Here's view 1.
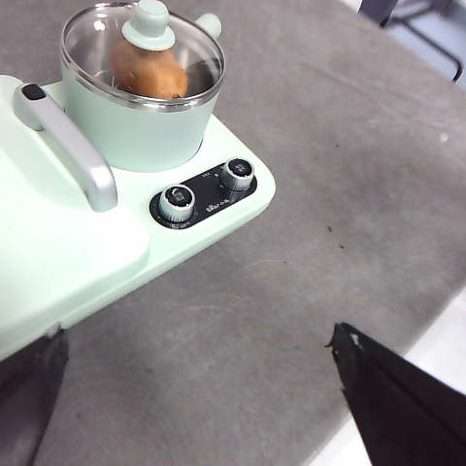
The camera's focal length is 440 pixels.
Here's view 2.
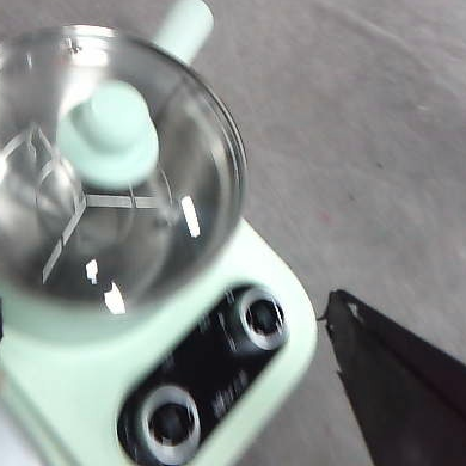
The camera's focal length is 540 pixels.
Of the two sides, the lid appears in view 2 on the left.
